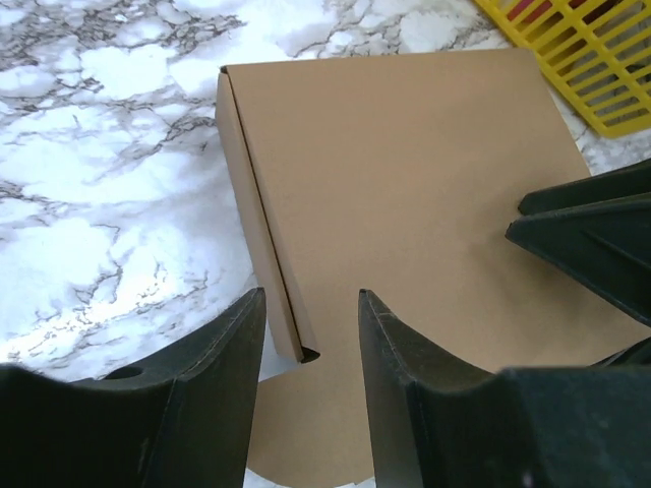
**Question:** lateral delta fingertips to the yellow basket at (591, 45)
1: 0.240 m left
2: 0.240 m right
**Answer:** 2

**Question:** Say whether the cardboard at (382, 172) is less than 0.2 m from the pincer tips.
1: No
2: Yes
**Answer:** 2

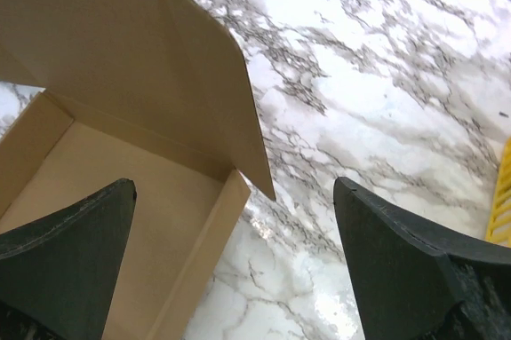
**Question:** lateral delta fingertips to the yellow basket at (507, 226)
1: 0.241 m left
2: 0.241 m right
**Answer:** 2

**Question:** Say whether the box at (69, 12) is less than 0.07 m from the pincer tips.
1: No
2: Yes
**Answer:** 1

